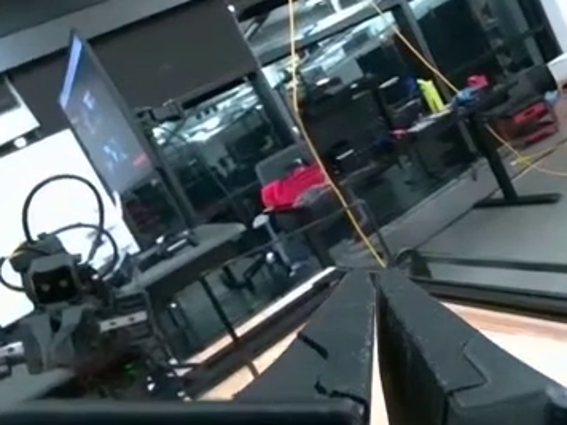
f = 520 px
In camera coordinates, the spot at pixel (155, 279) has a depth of 108.1 centimetres.
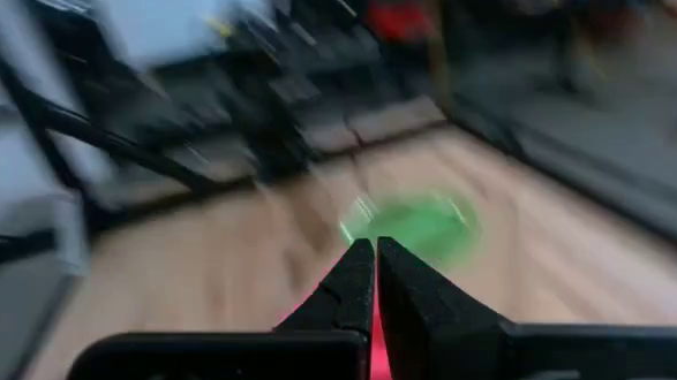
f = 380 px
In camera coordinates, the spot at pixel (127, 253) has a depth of 58.4 centimetres.
